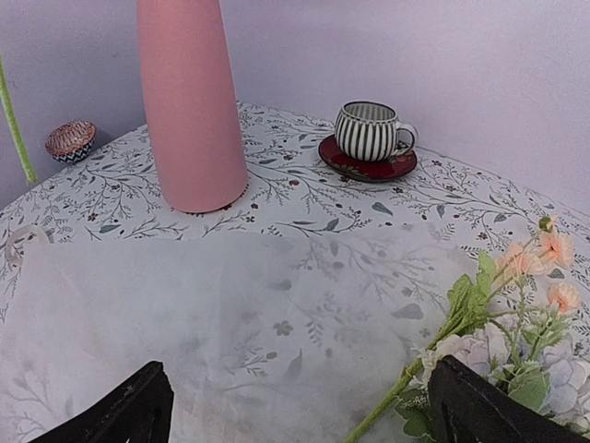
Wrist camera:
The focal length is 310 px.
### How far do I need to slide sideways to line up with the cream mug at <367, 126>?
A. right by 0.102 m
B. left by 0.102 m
A

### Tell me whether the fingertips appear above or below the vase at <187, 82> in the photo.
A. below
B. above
A

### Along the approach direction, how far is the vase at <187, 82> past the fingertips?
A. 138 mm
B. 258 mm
B

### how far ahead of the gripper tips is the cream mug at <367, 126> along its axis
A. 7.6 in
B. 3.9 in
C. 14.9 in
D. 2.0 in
C

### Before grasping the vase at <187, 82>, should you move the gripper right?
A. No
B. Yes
A

